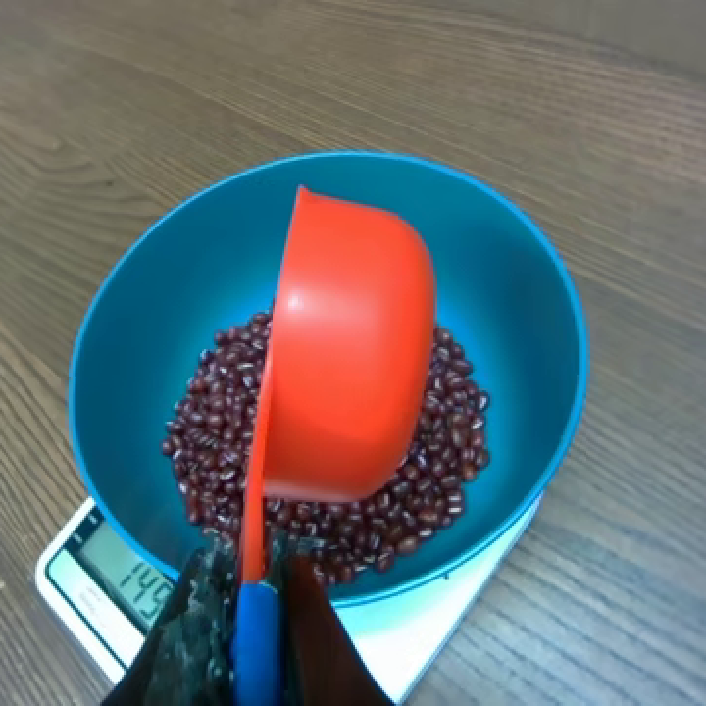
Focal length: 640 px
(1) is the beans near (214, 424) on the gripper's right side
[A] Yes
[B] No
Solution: [B]
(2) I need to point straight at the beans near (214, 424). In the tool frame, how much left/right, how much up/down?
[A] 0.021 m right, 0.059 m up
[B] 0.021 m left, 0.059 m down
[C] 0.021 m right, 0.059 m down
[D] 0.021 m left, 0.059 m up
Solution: [B]
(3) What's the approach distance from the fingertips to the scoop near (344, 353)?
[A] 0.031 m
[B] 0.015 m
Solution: [A]
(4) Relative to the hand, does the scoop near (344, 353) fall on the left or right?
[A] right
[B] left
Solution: [A]
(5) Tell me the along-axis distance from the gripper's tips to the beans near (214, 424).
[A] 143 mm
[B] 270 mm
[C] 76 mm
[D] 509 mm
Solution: [A]
